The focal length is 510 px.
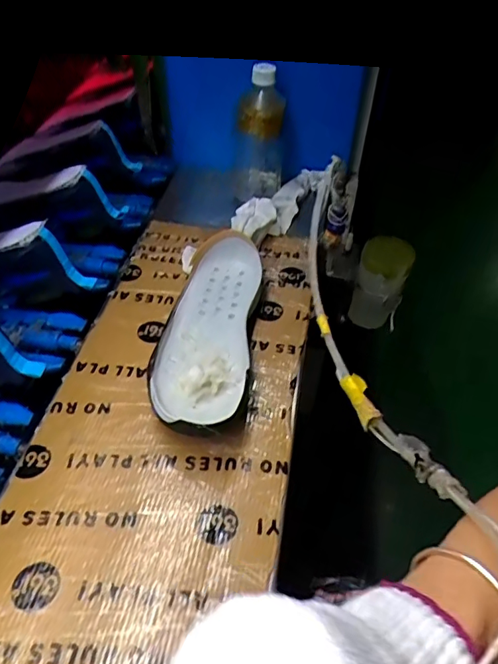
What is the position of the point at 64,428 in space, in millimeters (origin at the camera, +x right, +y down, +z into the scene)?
(-172, 90, 476)

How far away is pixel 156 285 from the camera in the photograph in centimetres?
61.9

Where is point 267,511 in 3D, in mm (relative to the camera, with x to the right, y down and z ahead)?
(16, 149, 426)

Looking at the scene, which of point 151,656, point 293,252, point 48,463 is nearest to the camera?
point 151,656

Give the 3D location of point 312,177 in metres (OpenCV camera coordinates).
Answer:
(0.098, -0.236, 0.782)

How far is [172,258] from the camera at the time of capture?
656mm

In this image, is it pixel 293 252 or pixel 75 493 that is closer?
pixel 75 493

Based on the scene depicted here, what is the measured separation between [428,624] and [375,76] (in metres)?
0.724

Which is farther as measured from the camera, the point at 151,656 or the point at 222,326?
the point at 222,326

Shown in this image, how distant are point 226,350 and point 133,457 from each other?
0.448 feet

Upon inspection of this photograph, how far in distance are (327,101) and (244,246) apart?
0.241 m

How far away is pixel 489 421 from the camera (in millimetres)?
1585

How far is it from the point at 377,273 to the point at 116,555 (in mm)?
514

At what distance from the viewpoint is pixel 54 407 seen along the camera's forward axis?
491mm

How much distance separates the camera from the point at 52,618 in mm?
365

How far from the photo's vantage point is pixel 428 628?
0.215 meters

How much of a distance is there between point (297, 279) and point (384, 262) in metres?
0.174

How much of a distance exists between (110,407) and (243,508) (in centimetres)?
16.2

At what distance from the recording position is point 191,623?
363mm

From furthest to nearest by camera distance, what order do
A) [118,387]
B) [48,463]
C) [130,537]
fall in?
[118,387]
[48,463]
[130,537]

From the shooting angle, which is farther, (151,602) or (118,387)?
(118,387)

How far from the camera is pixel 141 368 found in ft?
1.727

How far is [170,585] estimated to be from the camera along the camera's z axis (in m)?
0.380
